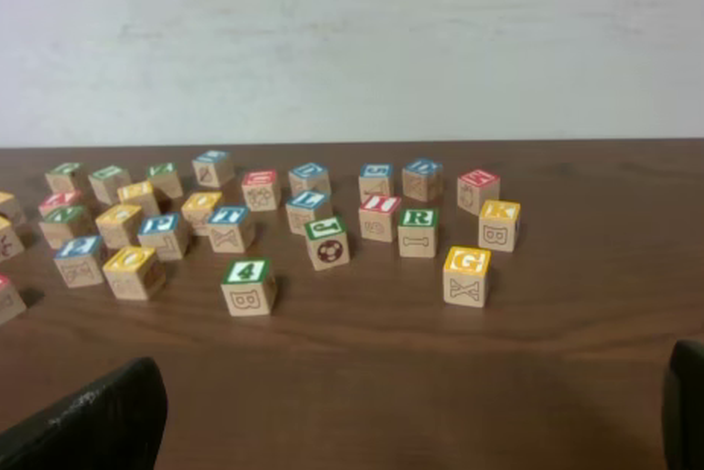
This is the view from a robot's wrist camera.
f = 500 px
Query: Exceeds 6 centimetres in width: the yellow-faced cube at pixel column 467, row 260?
Result: No
